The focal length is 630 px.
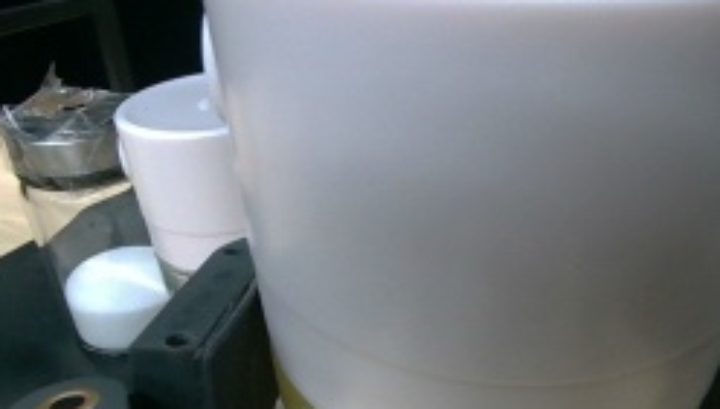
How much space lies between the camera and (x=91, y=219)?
26.1cm

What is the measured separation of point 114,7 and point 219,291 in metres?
0.370

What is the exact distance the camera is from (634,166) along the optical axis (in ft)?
0.116

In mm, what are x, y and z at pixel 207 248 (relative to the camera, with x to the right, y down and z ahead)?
(-47, 14, 204)

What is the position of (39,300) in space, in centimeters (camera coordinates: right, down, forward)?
(-16.4, 5.0, 33.7)

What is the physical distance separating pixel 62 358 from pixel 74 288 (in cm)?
4.1

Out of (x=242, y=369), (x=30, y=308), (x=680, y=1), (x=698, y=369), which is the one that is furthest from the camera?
(x=30, y=308)

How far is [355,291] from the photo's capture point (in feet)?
0.150

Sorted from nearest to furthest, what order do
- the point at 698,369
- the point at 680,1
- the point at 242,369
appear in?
the point at 680,1 < the point at 698,369 < the point at 242,369

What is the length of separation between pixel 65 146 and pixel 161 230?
0.216 ft

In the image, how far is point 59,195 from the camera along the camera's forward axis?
0.256m

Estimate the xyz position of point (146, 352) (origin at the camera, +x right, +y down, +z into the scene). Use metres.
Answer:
(-0.022, 0.015, 0.066)

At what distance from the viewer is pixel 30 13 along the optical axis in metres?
0.353

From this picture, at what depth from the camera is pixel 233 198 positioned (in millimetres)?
197

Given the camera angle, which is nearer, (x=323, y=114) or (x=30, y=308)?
(x=323, y=114)

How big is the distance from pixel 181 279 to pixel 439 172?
0.192 meters

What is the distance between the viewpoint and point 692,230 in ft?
0.127

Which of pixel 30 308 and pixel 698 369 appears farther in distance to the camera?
pixel 30 308

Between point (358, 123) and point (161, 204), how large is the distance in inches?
6.95

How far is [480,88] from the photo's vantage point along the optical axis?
0.110 ft

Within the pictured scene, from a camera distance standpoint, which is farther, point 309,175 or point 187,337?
point 187,337

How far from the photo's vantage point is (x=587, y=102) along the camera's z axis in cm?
3.3

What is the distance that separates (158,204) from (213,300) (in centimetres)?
13.6
